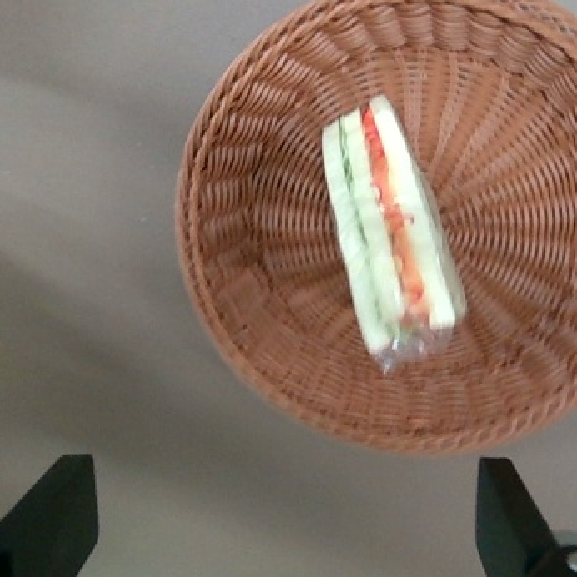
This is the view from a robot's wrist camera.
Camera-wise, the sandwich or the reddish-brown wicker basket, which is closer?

the sandwich

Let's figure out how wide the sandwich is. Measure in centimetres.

5.5 cm

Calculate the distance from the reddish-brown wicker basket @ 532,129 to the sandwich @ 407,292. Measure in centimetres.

14.5 cm

